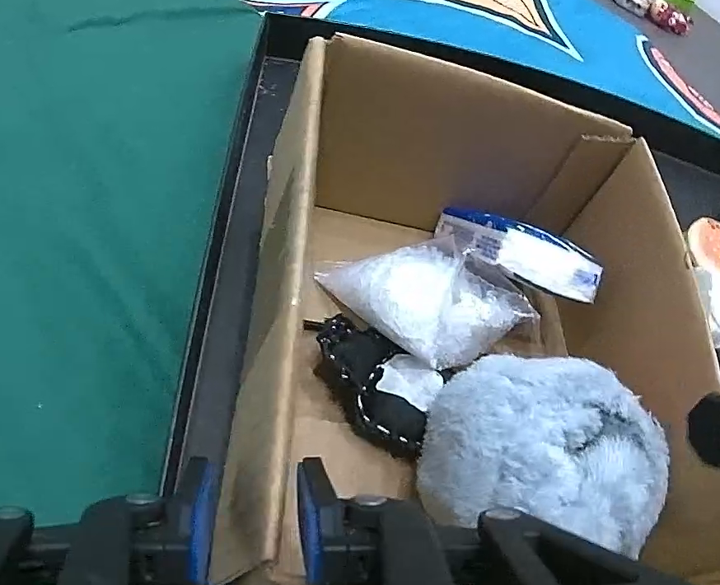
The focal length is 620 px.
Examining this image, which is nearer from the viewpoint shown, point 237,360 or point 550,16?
point 237,360

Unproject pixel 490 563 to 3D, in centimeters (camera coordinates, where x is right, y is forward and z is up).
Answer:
(2.2, 8.8, -4.1)

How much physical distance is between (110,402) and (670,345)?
0.22 metres

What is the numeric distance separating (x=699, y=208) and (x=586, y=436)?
29.6 centimetres

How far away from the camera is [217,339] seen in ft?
0.80

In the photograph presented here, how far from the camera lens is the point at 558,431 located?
7.09 inches

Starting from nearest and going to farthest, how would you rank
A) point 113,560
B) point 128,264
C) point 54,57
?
point 113,560 < point 128,264 < point 54,57

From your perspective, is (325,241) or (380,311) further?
(325,241)

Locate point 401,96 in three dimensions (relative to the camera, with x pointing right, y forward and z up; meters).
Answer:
(0.019, 0.242, 0.079)

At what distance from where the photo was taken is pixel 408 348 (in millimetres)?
233

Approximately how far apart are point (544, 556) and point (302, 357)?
0.17 m

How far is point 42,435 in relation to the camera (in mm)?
209

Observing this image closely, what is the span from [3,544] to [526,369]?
0.16 meters

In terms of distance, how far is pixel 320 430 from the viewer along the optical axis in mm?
223

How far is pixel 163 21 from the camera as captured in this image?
0.37m

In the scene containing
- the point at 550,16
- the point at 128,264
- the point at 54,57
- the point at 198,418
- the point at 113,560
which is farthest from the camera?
the point at 550,16

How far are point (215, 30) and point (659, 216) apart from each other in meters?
0.30

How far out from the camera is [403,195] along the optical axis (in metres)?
0.28

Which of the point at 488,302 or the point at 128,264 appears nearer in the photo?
the point at 488,302

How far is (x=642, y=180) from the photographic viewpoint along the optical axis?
242 mm

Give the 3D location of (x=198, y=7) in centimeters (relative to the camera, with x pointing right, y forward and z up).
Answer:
(-10.6, 38.8, 20.2)

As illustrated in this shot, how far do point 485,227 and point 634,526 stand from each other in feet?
0.42

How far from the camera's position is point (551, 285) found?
23.3 cm
